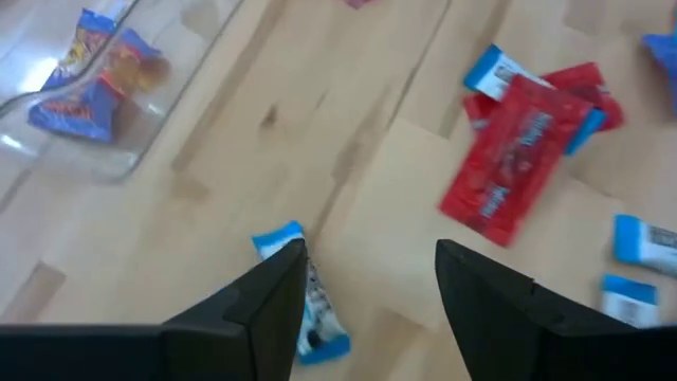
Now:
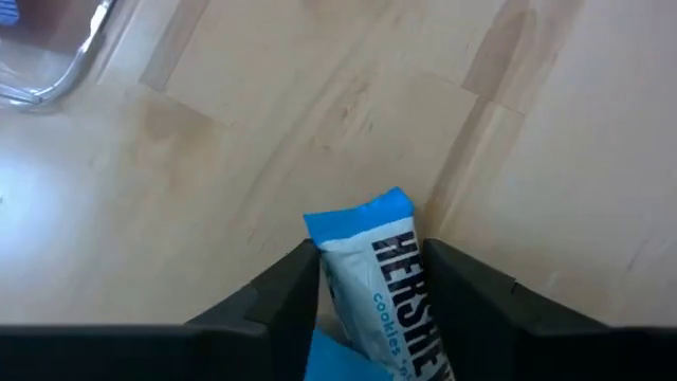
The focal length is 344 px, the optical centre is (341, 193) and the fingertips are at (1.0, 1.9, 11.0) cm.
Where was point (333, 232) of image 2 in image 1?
[268, 241]
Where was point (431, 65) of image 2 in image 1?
[316, 165]
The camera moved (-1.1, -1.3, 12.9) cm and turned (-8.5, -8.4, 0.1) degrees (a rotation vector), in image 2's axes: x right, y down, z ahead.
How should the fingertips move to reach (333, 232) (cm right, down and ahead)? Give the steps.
In image 1: (268, 241)
Lens distortion: small
Corrected for the turn = (268, 241) rotated by (8.5, 8.4, -0.1) degrees = (320, 189)
Disparity in y = 189 - 232 = -43 px
Pixels from centre = 189 - 193 = -4 px
Depth = (focal length · move down - pixels from centre · move ahead) / disparity = (344 · (-1.3) - (-4) · 12.9) / (-43) = (-447.2 - (-51.6)) / (-43) = -395.6 / (-43) = 9.2 cm
Right of the camera = (x - centre x) · depth / focal length = (333 - 341) · 9.2 / 344 = -0.2 cm
Down from the camera = (y - centre y) · depth / focal length = (232 - 193) · 9.2 / 344 = 1.0 cm
From the fingertips = (right, down, depth) - fingertips = (-0.2, 1.0, 9.2) - (1.0, 1.9, 11.0) = (-1.2, -0.9, -1.8) cm
Between the fingers? maybe
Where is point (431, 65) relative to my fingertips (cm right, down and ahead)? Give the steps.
In image 1: (316, 165)
Lens distortion: small
Corrected for the turn = (316, 165) rotated by (8.5, 8.4, -0.1) degrees = (367, 113)
Disparity in x = 367 - 431 = -64 px
Pixels from centre = 367 - 341 = 26 px
Depth = (focal length · move right - pixels from centre · move ahead) / disparity = (344 · (-1.1) - 26 · 12.9) / (-64) = (-378.4 - 335.4) / (-64) = -713.8 / (-64) = 11.2 cm
Right of the camera = (x - centre x) · depth / focal length = (431 - 341) · 11.2 / 344 = 2.9 cm
Down from the camera = (y - centre y) · depth / focal length = (65 - 193) · 11.2 / 344 = -4.2 cm
From the fingertips = (right, down, depth) - fingertips = (2.9, -4.2, 11.2) - (1.0, 1.9, 11.0) = (1.9, -6.1, 0.2) cm
Between the fingers? no
